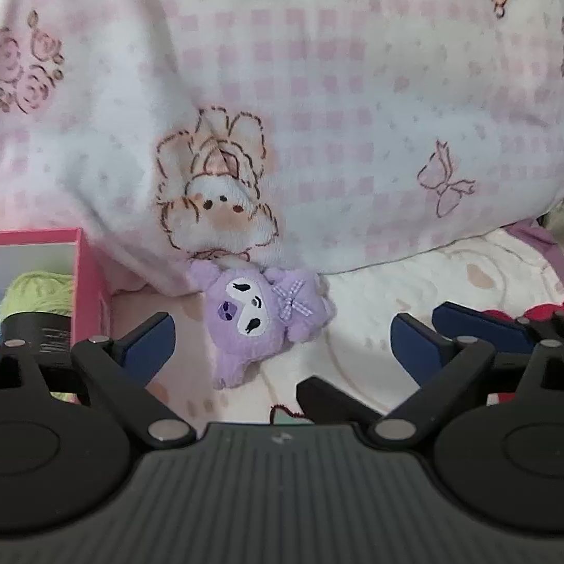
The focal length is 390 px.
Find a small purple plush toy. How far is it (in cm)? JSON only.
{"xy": [253, 311], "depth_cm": 29.1}
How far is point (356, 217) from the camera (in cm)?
33.8
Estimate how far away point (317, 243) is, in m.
0.341
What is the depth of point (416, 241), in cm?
37.6
